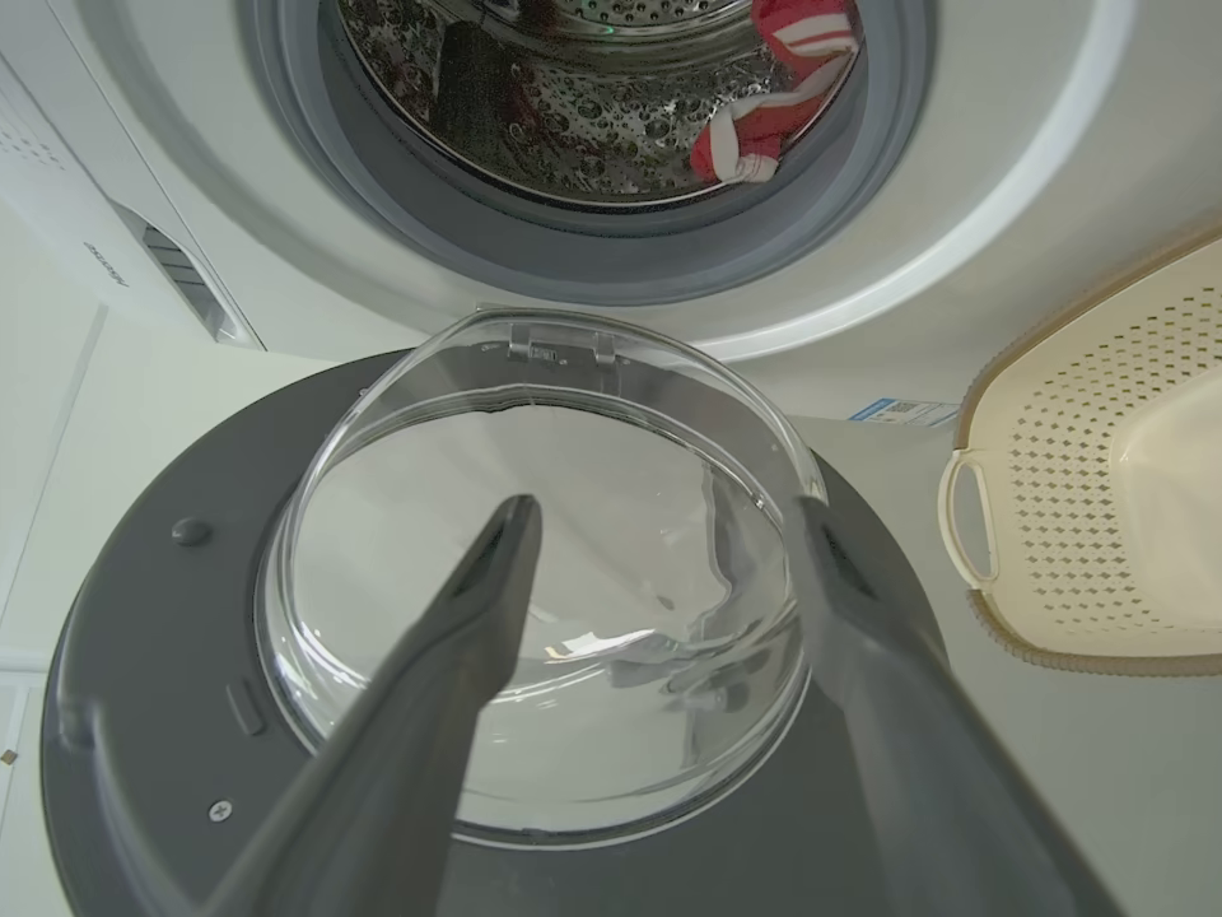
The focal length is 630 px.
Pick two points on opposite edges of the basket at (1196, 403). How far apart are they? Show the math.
Physical span ≈ 24.9 cm
Opposite edges: (1196, 234), (1196, 674)
Span in the image = 674 − 234 = 440 px
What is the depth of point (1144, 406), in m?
0.43
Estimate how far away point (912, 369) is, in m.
0.49
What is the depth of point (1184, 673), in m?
0.36
